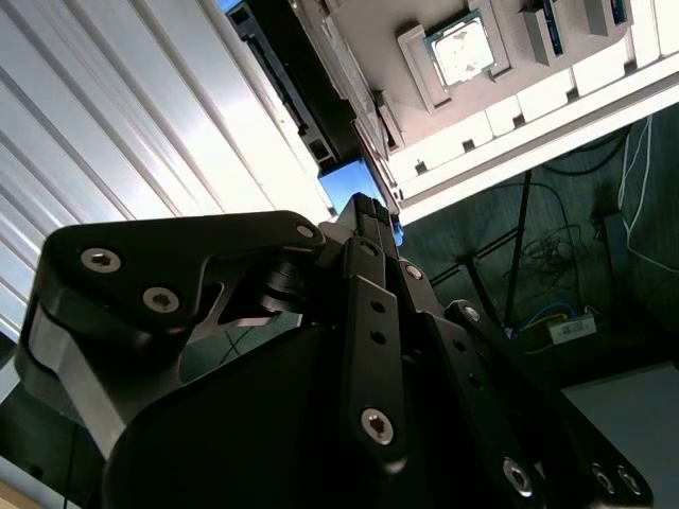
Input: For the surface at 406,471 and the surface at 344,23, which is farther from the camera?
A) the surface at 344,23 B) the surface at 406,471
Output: A
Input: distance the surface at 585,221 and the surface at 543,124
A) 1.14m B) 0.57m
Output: A
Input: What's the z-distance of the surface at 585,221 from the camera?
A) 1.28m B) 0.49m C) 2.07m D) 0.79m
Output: A
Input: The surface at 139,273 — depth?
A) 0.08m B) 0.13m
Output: A
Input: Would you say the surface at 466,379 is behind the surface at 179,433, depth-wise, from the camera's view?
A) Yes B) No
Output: A
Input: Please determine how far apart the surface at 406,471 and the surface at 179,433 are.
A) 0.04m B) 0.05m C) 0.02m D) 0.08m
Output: A
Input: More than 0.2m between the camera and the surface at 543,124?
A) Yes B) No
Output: A
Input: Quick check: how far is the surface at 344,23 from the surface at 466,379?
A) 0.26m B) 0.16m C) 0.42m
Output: A
